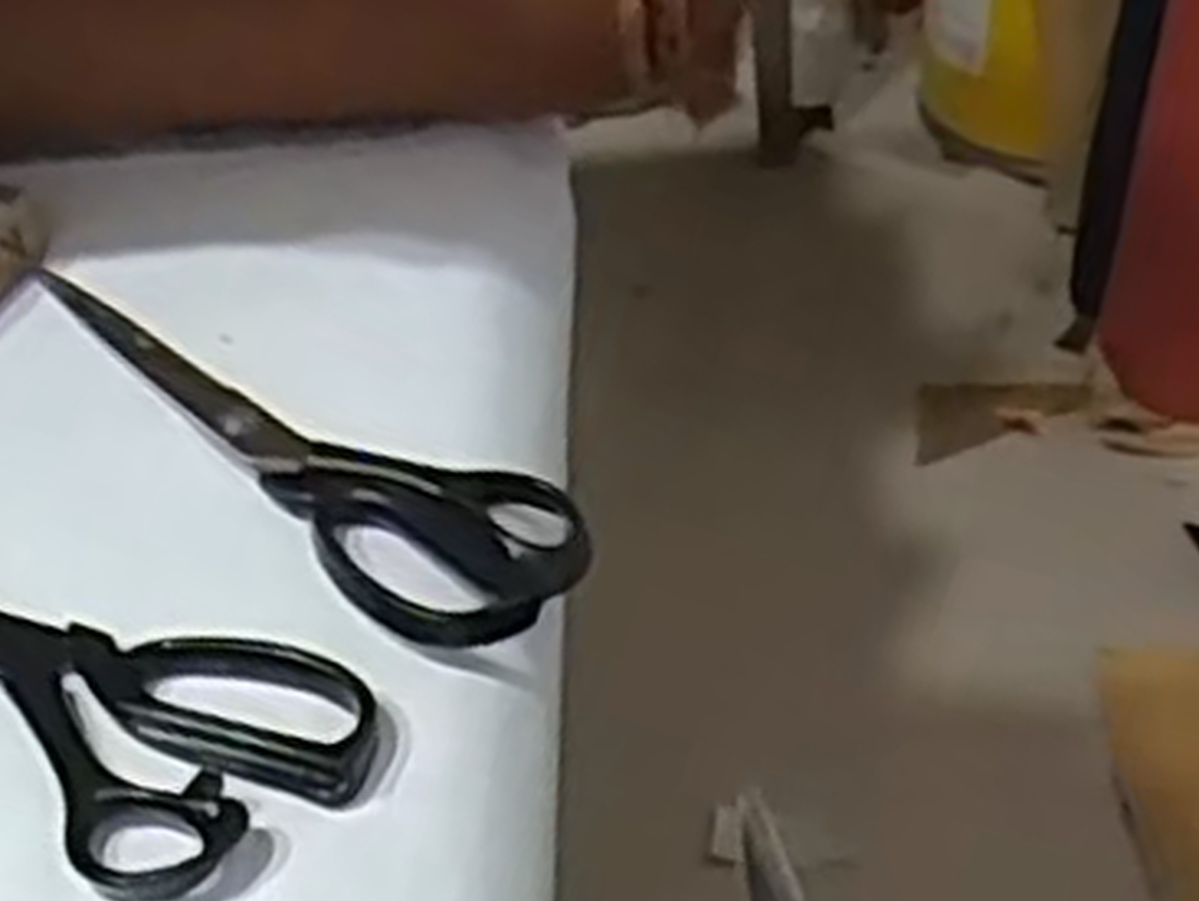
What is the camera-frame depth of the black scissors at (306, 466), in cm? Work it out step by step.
Edge pixels: (36, 279), (580, 509)
Real span across the line of sight ≈ 17.3 cm
Span in pixels = √((580 - 36)² + (509 - 279)²) = 591 px
Focal length ≈ 1900 px
Distance from the camera = focal length · real span / span in pixels = 1900 · 17.3 / 591 = 55.6 cm
